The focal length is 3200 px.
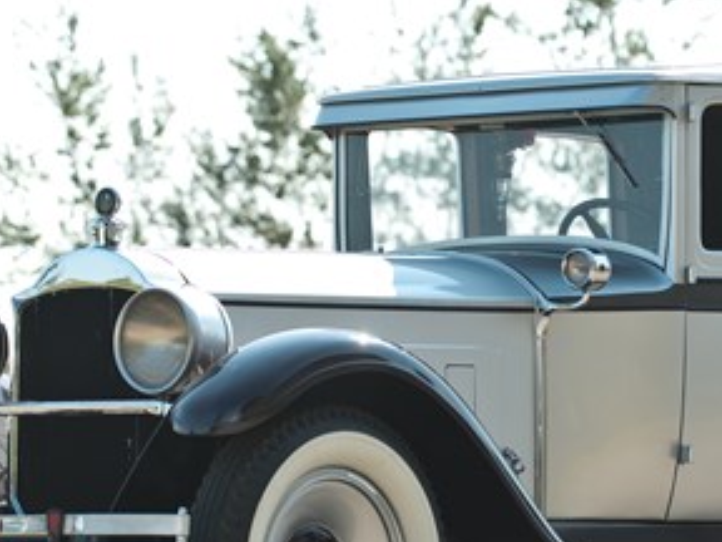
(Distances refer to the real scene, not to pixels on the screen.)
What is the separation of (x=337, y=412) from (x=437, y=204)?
2282 mm

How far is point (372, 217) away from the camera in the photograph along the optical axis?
38.5ft

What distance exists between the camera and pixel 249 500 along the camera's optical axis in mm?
9031

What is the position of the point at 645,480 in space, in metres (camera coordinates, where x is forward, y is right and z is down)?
(10.51, 0.94, 0.69)

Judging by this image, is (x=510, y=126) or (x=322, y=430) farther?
(x=510, y=126)

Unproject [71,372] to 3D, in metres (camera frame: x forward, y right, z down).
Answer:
(9.91, -0.89, 0.31)

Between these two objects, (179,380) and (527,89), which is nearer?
(179,380)

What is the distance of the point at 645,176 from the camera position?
1068 cm

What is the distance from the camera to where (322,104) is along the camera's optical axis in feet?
39.4

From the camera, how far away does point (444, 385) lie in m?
9.48

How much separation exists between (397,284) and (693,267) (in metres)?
1.04

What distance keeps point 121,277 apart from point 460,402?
1.10 m

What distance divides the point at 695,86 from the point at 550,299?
94 cm

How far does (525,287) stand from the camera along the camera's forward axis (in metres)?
10.4

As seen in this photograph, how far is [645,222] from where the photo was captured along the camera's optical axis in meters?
10.7

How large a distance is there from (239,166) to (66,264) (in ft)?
80.1

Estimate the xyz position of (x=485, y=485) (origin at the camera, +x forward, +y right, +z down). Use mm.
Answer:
(9758, 378, 654)

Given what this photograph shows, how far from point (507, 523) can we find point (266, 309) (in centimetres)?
99

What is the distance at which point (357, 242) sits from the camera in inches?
460

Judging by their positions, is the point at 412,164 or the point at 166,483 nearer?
the point at 166,483

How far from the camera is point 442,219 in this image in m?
11.4
